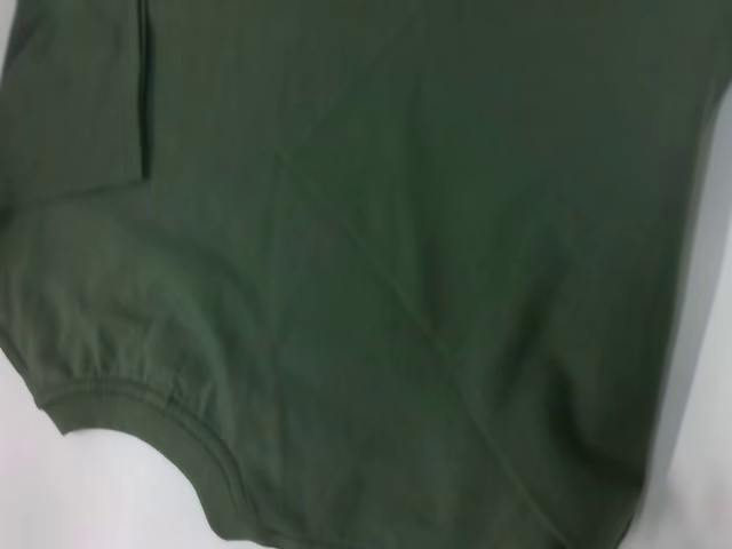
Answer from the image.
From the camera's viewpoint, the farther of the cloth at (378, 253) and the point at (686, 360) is the cloth at (378, 253).
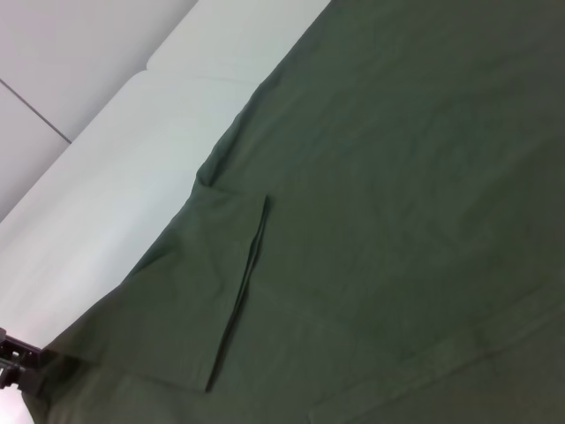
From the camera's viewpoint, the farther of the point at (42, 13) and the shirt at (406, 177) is the point at (42, 13).
